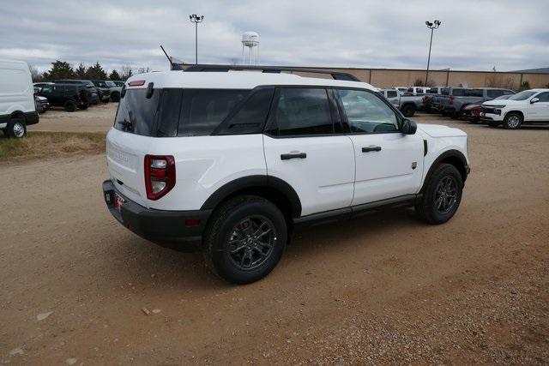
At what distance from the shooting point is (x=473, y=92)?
22.5 meters

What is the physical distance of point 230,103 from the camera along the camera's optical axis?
3.52 m

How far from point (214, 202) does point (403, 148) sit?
2270mm

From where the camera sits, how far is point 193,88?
335cm

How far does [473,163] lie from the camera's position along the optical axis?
9242mm

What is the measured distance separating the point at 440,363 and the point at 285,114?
2.25 meters

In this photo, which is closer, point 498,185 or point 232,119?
point 232,119

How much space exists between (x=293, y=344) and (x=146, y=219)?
1.41m

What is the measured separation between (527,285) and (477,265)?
478mm

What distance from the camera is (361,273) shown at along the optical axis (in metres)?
3.94

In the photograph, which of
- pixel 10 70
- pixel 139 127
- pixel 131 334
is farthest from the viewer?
pixel 10 70

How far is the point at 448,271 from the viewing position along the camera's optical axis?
3949 mm

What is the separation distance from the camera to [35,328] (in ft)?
9.95

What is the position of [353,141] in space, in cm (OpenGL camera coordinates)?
(76, 39, -414)

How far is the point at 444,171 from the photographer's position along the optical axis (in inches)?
199

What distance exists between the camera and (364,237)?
4.83 metres

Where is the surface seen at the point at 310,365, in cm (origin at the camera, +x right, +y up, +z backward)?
(22, -113, -267)

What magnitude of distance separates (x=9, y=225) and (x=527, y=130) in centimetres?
1774

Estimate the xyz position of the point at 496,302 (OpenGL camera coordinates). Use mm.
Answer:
(1731, -931, -3383)

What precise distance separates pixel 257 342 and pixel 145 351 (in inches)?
28.8

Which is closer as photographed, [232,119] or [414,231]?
[232,119]

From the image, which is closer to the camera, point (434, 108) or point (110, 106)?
point (434, 108)

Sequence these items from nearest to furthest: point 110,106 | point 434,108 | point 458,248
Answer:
point 458,248 < point 434,108 < point 110,106
